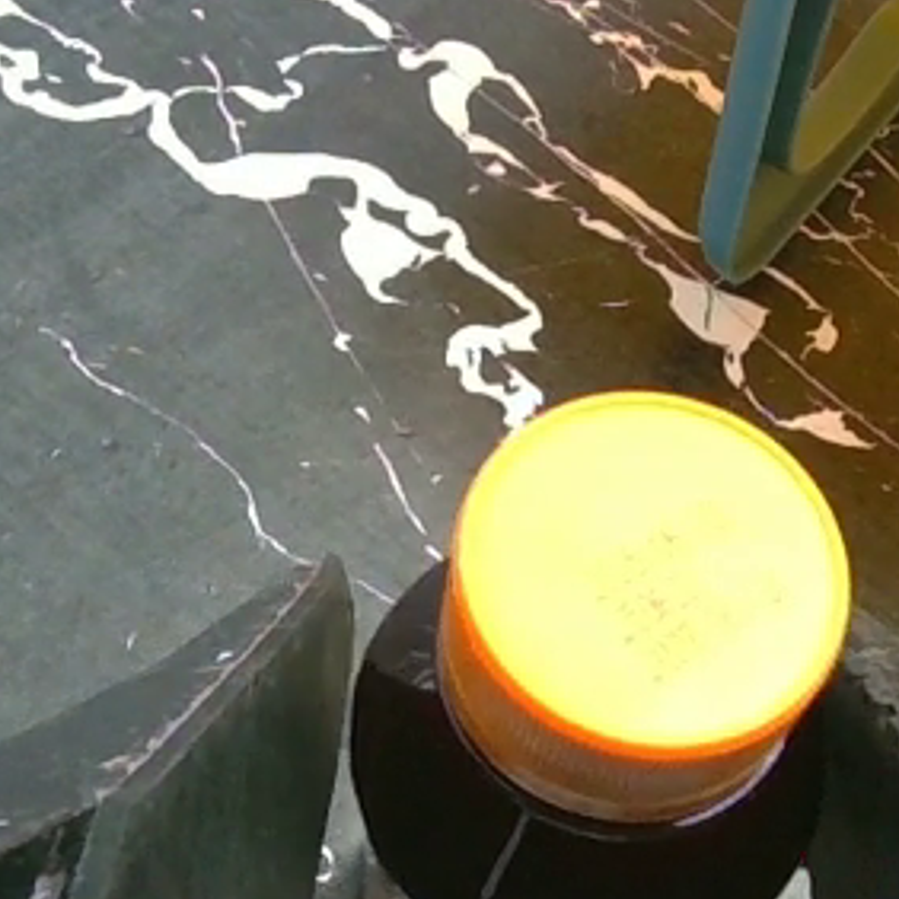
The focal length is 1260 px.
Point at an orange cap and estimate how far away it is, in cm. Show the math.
Pixel: (648, 572)
Edges: (542, 796), (731, 417)
Size in pixels = sqrt((731 - 542)**2 + (796 - 417)**2) = 424 px
Physical size ~ 3.1 cm
Depth = focal length * physical size / size in pixels = 1260 * 3.1 / 424 = 9.2 cm
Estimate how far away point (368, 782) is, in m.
0.113
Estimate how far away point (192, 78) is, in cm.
24.3
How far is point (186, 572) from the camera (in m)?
0.188
